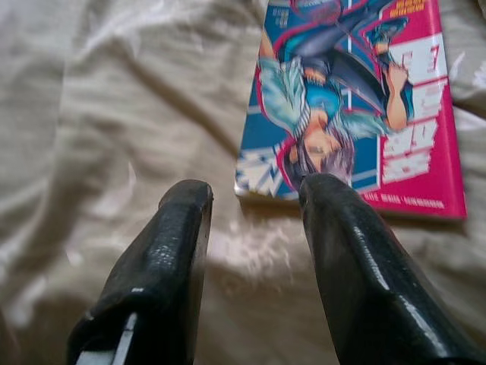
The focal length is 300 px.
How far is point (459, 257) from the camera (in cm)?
17.6
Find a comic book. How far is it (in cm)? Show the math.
Location: (351, 102)
Endpoints: (251, 90), (452, 110)
Size in the image = √((452 − 251)² + (110 − 90)²) = 202 px
Physical size ≈ 14.2 cm
Depth = focal length × physical size ÷ size in the image = 300 × 14.2 ÷ 202 = 21.1 cm
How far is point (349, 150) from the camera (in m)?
0.205
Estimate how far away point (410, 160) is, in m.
0.197
